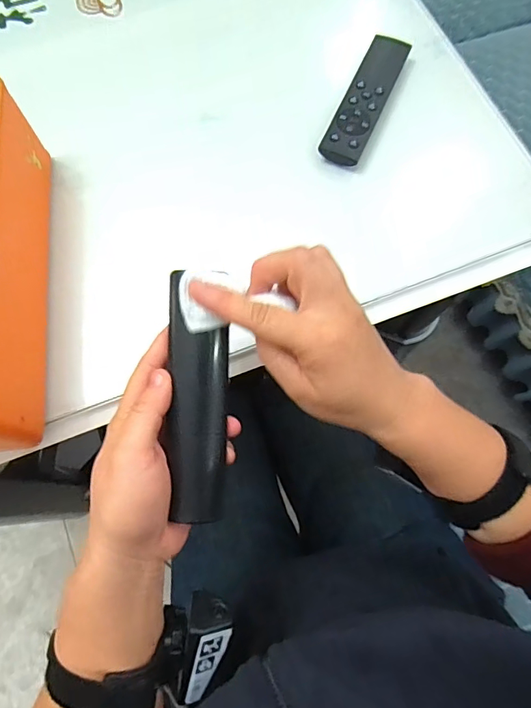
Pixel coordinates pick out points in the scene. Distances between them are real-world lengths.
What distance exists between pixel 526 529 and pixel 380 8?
49.3 centimetres

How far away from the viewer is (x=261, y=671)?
25.4 cm

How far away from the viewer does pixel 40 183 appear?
1.243 feet

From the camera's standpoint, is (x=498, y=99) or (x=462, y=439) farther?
(x=498, y=99)

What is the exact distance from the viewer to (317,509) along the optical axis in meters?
0.540

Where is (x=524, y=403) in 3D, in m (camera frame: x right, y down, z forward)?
(0.584, 0.112, 1.013)

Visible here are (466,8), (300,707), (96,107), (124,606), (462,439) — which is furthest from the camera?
(466,8)

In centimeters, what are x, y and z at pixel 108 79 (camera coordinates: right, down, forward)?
(-16.2, -28.5, 46.6)

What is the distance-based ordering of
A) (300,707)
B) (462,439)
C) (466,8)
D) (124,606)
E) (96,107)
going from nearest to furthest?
(300,707) < (124,606) < (462,439) < (96,107) < (466,8)

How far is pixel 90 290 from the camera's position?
14.86 inches

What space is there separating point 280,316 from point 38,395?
0.651 ft

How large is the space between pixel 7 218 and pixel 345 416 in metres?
0.269

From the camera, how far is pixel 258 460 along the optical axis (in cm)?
54.4

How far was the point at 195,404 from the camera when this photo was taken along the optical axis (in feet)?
0.924

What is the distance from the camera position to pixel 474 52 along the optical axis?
2.778ft

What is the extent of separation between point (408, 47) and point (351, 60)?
55mm

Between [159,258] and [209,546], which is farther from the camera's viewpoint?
[209,546]

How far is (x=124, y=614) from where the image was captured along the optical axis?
25.7cm

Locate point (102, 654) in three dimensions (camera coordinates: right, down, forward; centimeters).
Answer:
(-9.3, 17.1, 25.5)

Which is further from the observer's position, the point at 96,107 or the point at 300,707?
the point at 96,107

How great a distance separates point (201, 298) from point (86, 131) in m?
0.285

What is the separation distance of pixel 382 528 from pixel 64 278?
404 mm

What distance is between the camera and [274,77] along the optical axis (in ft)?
1.516
